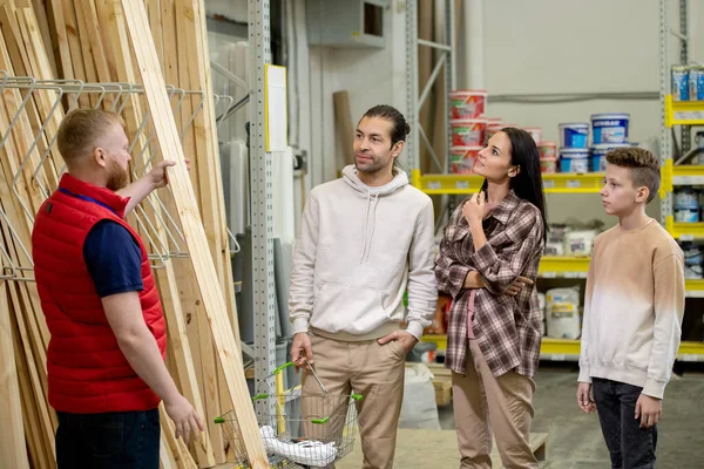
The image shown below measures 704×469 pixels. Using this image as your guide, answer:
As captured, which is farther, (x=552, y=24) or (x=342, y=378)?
(x=552, y=24)

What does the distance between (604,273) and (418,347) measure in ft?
12.0

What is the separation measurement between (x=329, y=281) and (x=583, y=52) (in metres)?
5.28

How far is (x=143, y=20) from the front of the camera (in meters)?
2.80

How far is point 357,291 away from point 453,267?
0.34 meters

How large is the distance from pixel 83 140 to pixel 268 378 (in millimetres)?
1440

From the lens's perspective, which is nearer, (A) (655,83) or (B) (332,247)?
(B) (332,247)

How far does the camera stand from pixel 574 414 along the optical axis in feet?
19.7

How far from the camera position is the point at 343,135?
764 cm

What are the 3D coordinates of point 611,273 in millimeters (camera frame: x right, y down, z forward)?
(804, 122, 3203)

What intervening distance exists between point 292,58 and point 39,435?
4286 mm

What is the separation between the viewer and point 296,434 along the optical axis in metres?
4.39

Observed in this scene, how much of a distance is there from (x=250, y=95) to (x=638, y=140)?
497 centimetres

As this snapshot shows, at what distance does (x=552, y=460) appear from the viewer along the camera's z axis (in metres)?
4.97

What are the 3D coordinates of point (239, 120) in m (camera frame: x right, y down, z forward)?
(-0.65, -0.66, 6.00)

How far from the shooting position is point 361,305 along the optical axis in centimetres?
334

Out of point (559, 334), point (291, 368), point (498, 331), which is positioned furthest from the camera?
point (559, 334)

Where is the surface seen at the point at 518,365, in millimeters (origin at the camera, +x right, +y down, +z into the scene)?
(534, 421, 3332)

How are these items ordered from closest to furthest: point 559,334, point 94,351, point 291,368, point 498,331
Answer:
point 94,351 → point 498,331 → point 291,368 → point 559,334

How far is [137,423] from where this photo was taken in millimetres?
2438

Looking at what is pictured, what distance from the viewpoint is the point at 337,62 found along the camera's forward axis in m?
7.87

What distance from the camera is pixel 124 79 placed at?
11.6 feet
